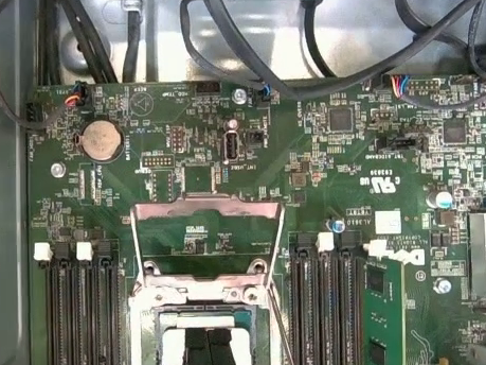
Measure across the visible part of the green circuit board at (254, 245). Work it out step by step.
Real span ≈ 22.5 cm
Edges: (29, 240), (468, 251)
Span in the image = √((468 − 29)² + (251 − 240)²) = 439 px
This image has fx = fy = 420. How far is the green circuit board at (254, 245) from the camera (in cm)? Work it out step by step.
Distance = focal length × real span / span in the image = 420 × 22.5 / 439 = 21.5 cm
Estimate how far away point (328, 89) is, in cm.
20.7
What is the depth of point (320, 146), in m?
0.21
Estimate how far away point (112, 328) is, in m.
0.21
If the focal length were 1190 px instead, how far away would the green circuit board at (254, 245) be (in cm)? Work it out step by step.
Distance = focal length × real span / span in the image = 1190 × 22.5 / 439 = 61.0 cm
